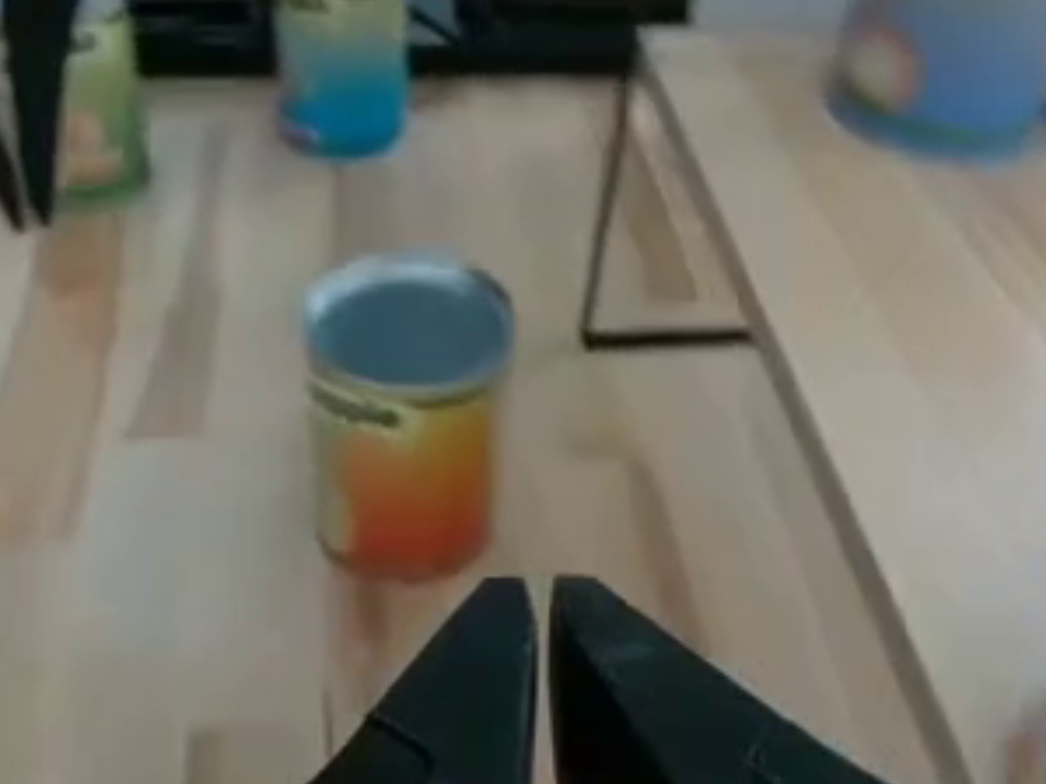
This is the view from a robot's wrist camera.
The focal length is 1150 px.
the orange-labelled can measured width = 2.3 inches
the orange-labelled can measured length = 4.3 inches
distance from camera to the orange-labelled can = 13.6 inches
